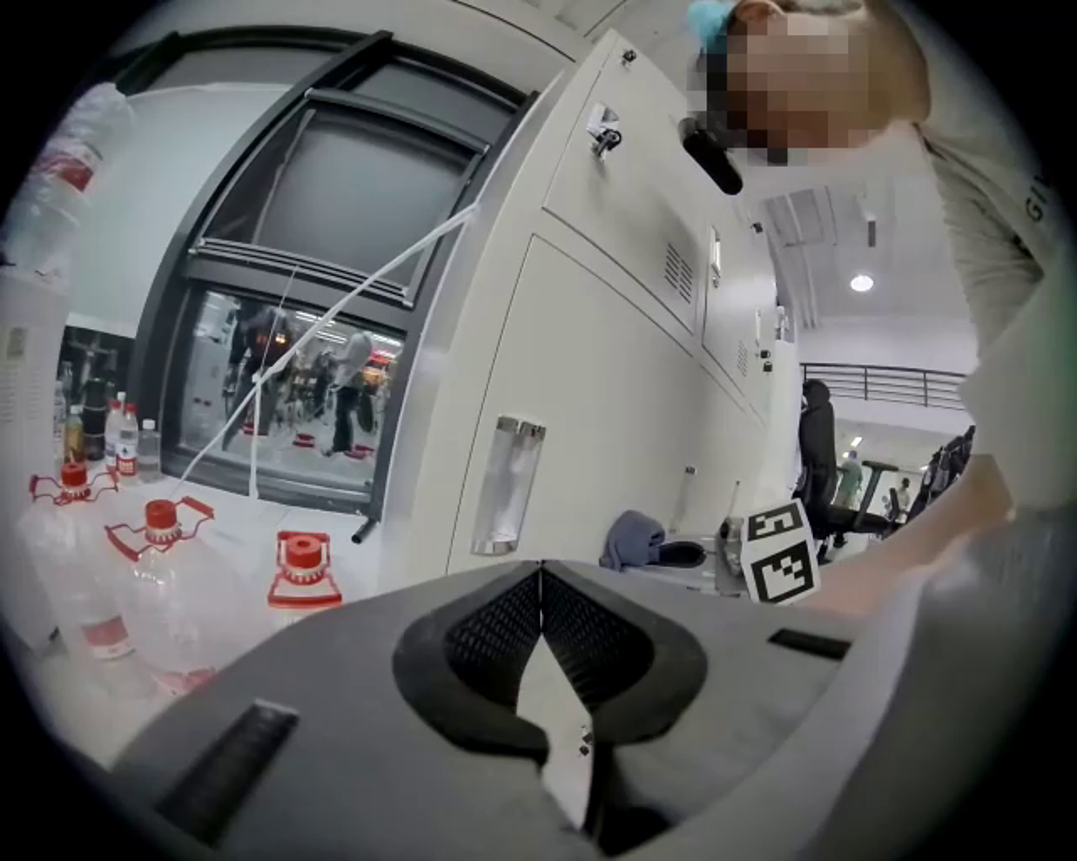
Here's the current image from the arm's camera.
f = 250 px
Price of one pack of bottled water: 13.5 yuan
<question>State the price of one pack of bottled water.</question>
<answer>One pack of bottled water costs 13.5 yuan.</answer>
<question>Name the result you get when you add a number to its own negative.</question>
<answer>Zero.</answer>
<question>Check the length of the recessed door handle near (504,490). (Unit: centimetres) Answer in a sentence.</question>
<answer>I'd say 11 centimeters.</answer>
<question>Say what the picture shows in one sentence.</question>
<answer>The picture shows an indoor space with lockers, clear plastic bottles and a person with a pixelated face, seen from a camera above a dark gripper.</answer>
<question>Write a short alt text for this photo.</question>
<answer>Fisheye view of a gripper in front of pale lockers, with large red-capped water bottles beside a window.</answer>
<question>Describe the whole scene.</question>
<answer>A wide fisheye view shows a dark grey gripper in the foreground, facing a row of light-coloured lockers with small locks. Large clear bottles with red caps and handles stand on the left near a dark-framed window. On the right, a person with a blurred face leans in, with a black office chair and a railing in the background.</answer>
